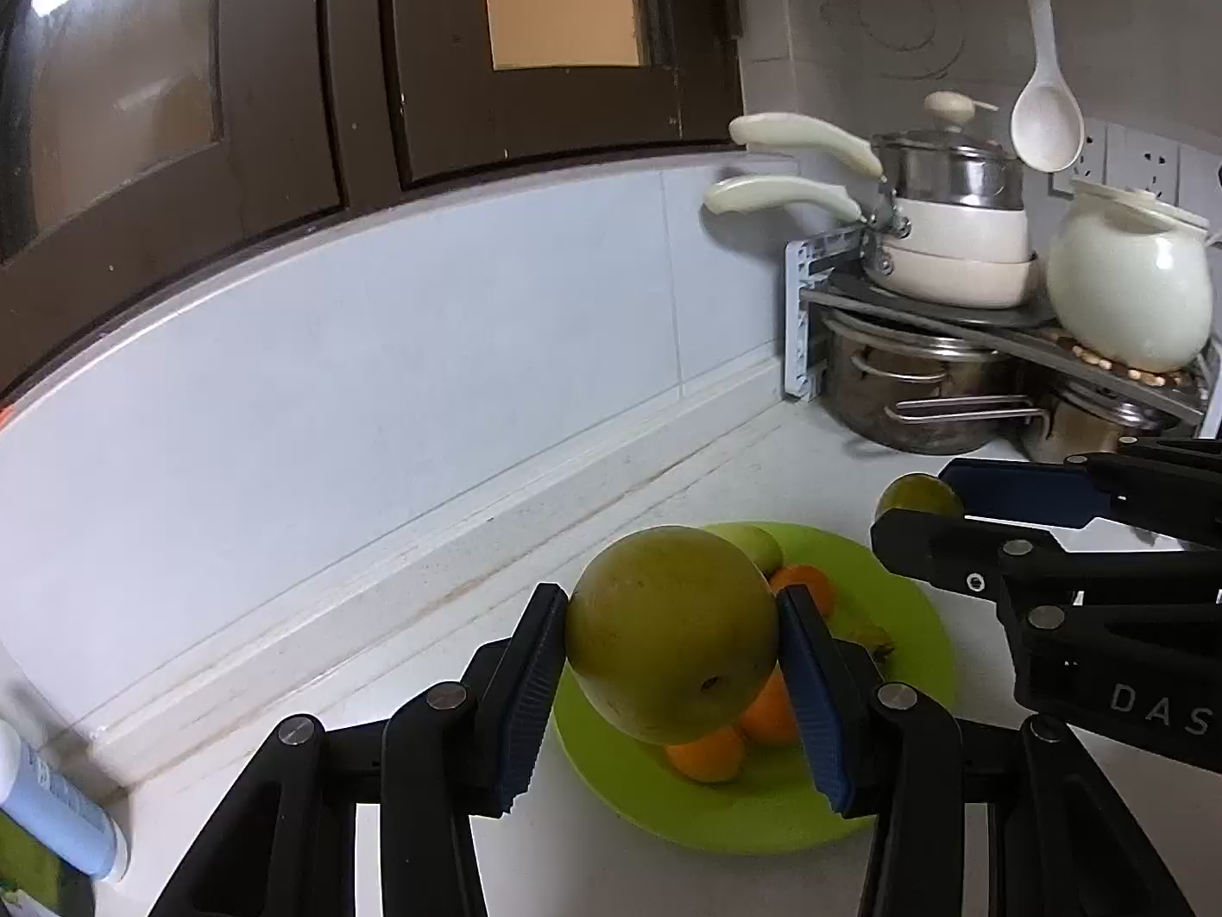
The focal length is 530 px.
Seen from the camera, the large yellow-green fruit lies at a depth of 3.8 inches.
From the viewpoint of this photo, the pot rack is 19.6 inches away.
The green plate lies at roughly 10.6 inches from the camera.
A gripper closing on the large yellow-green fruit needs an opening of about 1.8 inches.
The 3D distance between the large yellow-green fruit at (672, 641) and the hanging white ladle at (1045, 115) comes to 20.0 inches.
